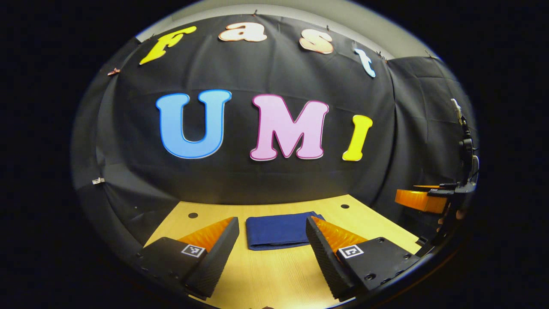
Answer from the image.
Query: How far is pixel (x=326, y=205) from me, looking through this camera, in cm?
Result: 70.6 cm.
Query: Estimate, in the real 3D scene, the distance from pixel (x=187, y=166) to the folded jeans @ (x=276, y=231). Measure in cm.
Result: 50.1 cm.
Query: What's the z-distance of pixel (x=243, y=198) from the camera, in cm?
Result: 66.4 cm.
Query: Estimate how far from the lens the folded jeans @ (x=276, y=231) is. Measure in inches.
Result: 19.3 in.
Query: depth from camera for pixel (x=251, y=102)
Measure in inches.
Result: 20.2 in.
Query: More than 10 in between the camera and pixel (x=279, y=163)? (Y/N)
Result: Y.
